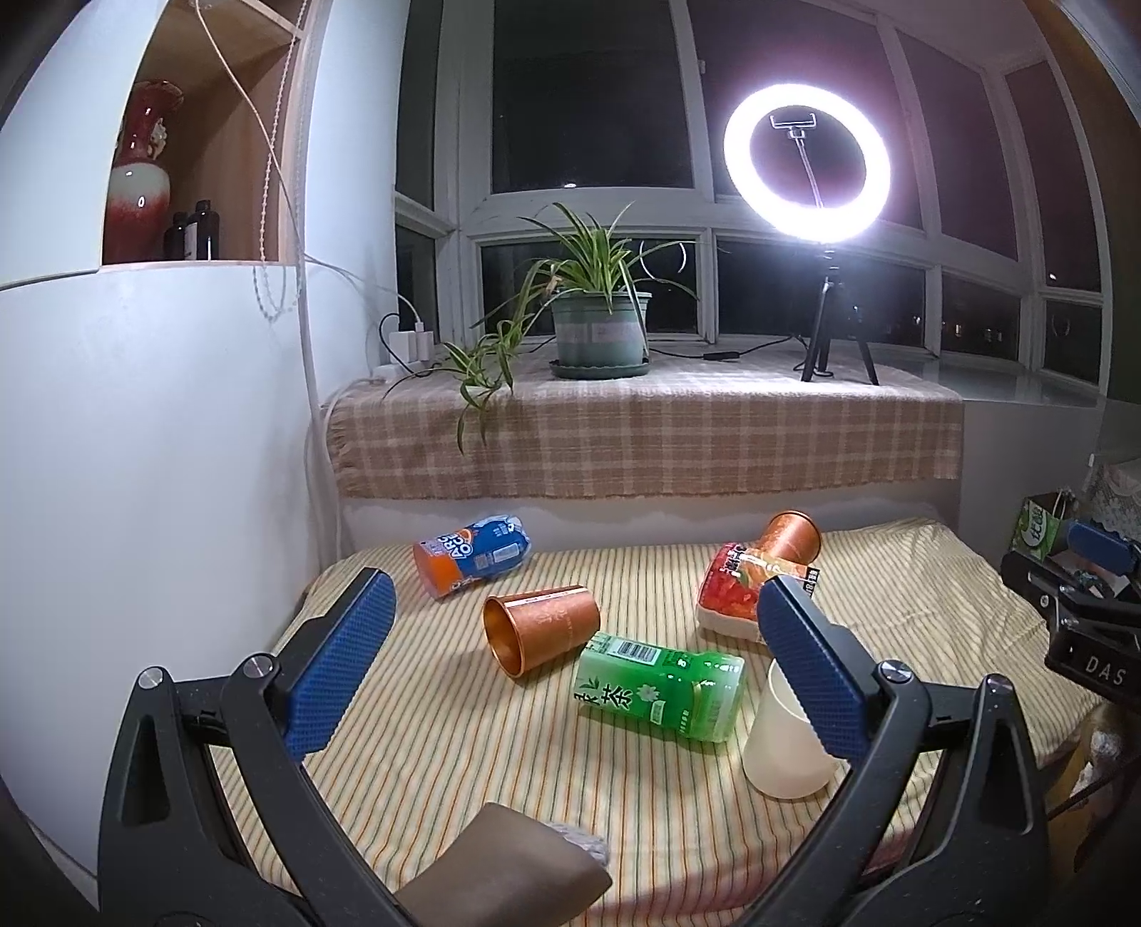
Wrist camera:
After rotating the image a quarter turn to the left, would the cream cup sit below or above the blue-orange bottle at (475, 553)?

above

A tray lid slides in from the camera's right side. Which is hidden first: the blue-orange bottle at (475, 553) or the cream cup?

the cream cup

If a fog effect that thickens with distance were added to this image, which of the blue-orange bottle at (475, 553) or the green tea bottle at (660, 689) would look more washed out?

the blue-orange bottle

